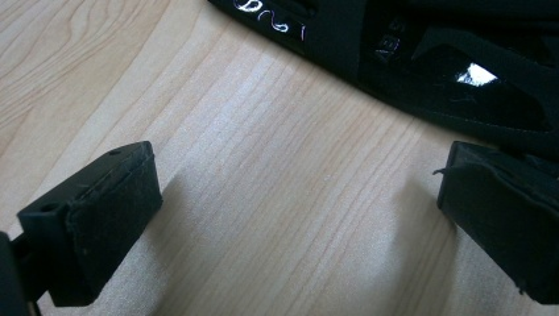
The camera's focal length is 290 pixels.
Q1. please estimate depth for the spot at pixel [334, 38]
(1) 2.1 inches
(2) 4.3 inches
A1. (2)

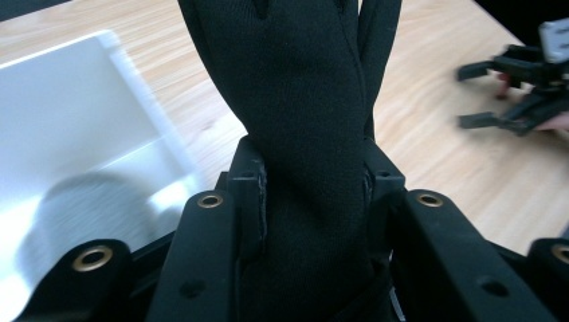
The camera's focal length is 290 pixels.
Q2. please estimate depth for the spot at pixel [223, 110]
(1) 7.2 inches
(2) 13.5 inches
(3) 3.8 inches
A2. (2)

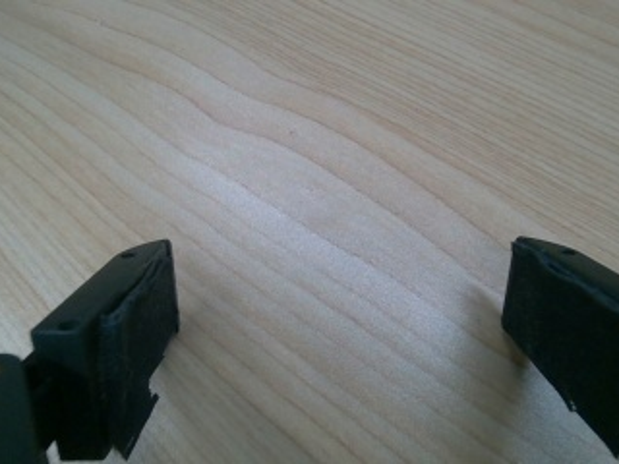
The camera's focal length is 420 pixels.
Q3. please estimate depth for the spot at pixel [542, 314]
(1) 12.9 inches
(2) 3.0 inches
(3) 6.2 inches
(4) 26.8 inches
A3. (2)

